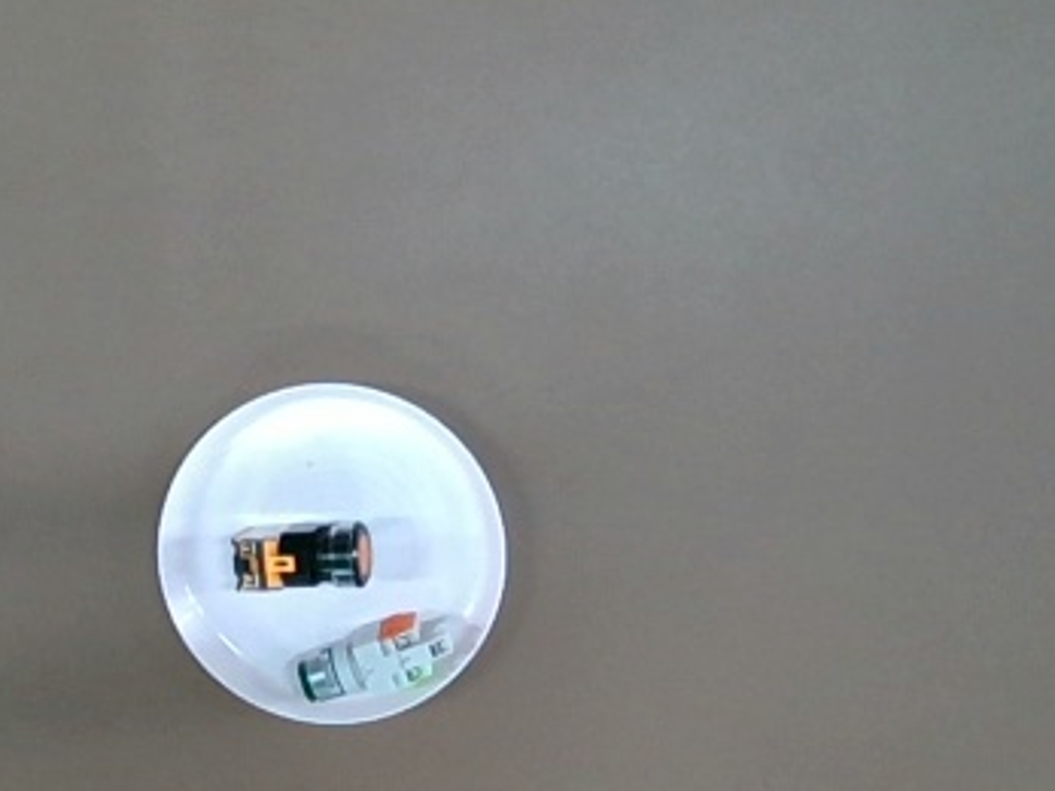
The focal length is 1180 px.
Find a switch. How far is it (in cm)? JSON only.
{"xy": [305, 558], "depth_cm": 60.4}
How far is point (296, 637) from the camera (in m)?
0.65
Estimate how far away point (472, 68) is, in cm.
59.7
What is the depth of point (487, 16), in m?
0.59
